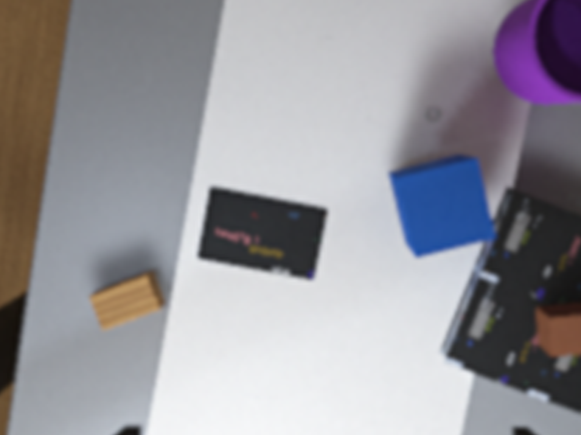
<question>depth from camera for the card at column 262, row 234
Report lengths in centimetres. Tell me briefly.</question>
<answer>47.0 centimetres, roughly.</answer>
<question>Where along the depth axis is the block at column 442, row 206, counting from the camera? Report lengths in centimetres. Tell me briefly.</question>
<answer>It's 40.9 centimetres away.</answer>
<question>Compare the depth of the spot at pixel column 26, row 265 and the spot at pixel column 489, row 357. Which is farther? Tell me briefly.</question>
<answer>The spot at pixel column 26, row 265 is farther.</answer>
<question>Depth reading at the mug at column 573, row 32? Report lengths in centimetres. Tell me briefly.</question>
<answer>I'd estimate 43.6 centimetres.</answer>
<question>What's the z-distance of the spot at pixel column 467, row 113 from the camera? Report lengths in centimetres. Tell me briefly.</question>
<answer>Roughly 45.2 centimetres.</answer>
